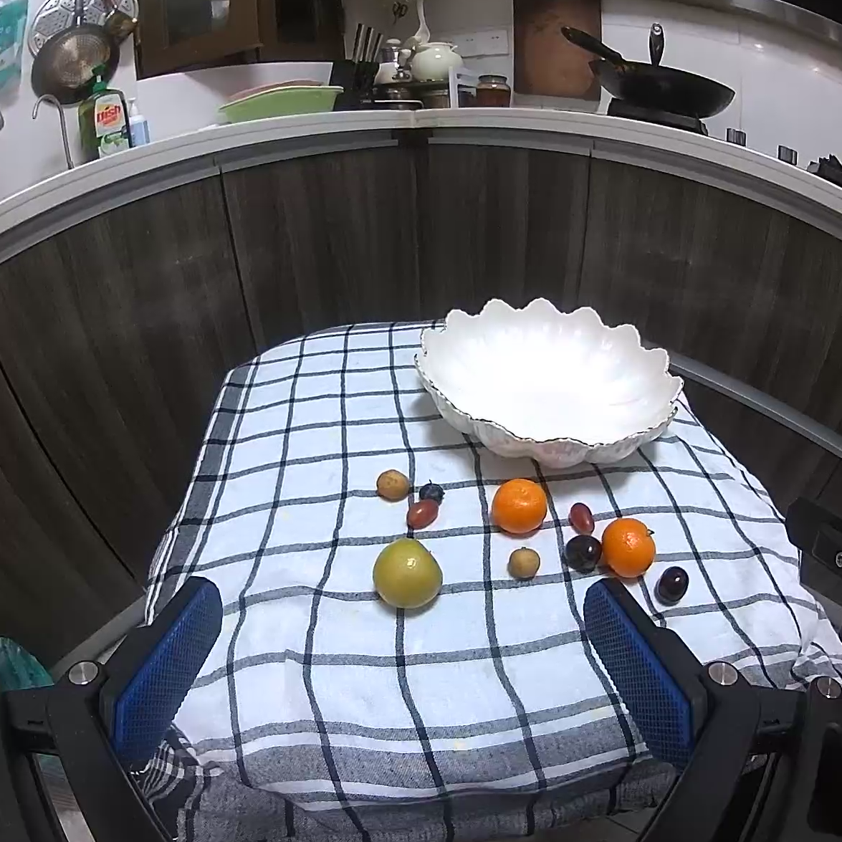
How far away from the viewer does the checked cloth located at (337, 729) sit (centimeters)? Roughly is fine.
Maybe 23 centimeters.
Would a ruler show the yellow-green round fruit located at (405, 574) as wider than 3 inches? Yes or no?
no
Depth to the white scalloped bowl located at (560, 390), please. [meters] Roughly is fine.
0.49 meters from the camera.
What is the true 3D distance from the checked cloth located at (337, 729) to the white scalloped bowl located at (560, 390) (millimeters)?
~420 millimeters
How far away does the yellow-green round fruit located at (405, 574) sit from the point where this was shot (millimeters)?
I'd say 275 millimeters.
